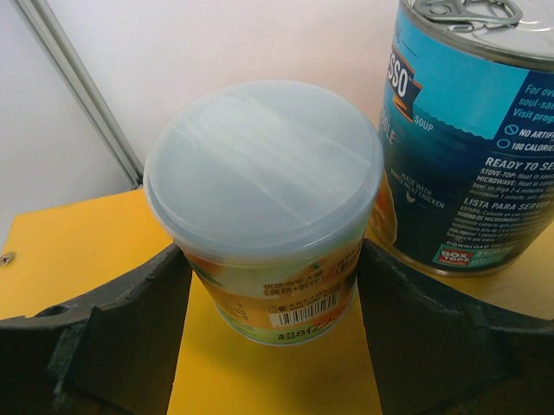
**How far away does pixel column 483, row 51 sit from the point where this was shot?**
8.7 cm.

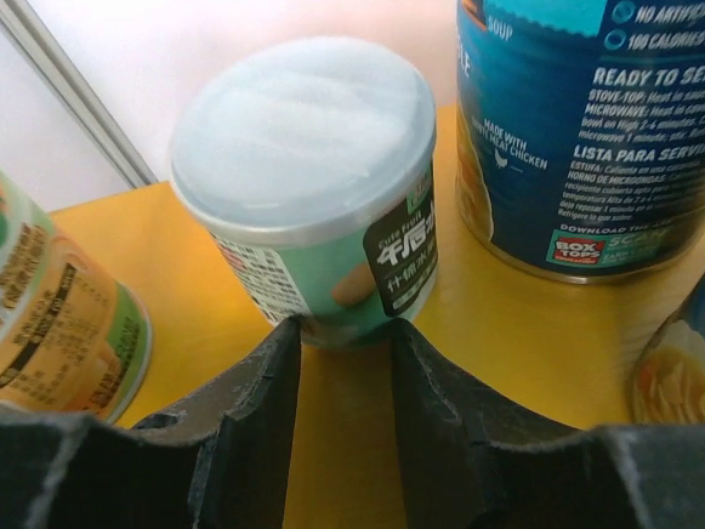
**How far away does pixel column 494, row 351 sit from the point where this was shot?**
14.8 cm.

